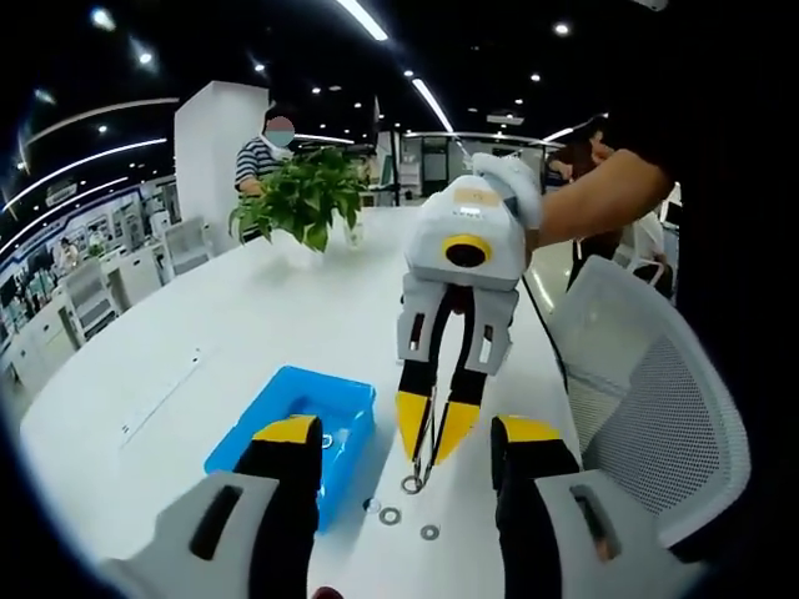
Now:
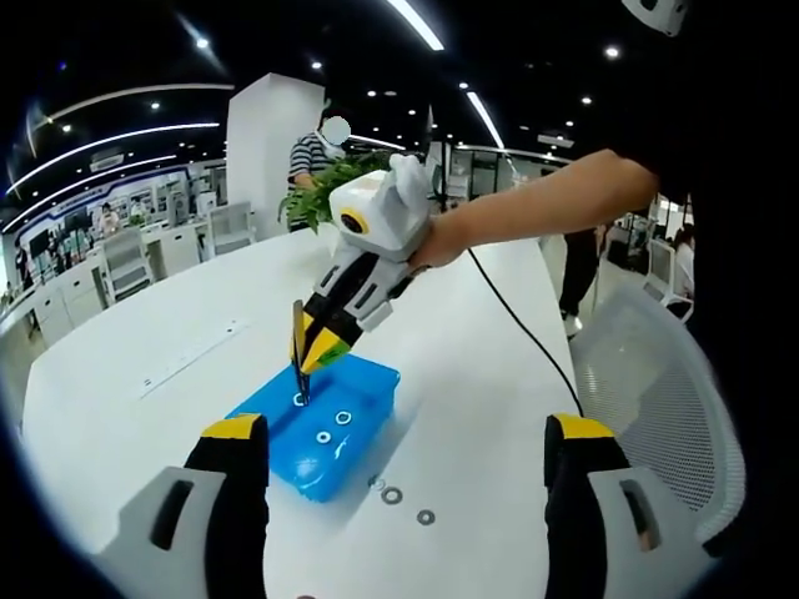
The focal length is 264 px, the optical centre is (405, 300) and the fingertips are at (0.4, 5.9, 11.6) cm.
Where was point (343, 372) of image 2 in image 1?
[319, 393]
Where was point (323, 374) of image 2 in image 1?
[300, 398]
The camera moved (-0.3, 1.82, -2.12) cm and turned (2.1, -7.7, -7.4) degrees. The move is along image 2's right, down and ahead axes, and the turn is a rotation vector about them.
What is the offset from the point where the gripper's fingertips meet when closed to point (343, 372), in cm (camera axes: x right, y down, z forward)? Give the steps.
Same point in image 1: (319, 393)
Lens distortion: too large to triangulate
Depth by eye ≈ 31.7 cm
Right of the camera ≈ -7.7 cm
Down from the camera ≈ 9.0 cm
From the fingertips = (right, down, depth) - fingertips = (-7.7, 9.0, 31.7) - (0.4, 5.9, 11.6) = (-8.1, 3.1, 20.1) cm
Is that point where the fingertips would close? no
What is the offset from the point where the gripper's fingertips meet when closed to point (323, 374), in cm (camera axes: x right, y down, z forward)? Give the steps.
Same point in image 1: (300, 398)
Lens distortion: too large to triangulate
Depth by eye ≈ 32.9 cm
Right of the camera ≈ -10.8 cm
Down from the camera ≈ 9.8 cm
From the fingertips = (right, down, depth) - fingertips = (-10.8, 9.8, 32.9) - (0.4, 5.9, 11.6) = (-11.2, 3.9, 21.3) cm
Is that point where the fingertips would close? no
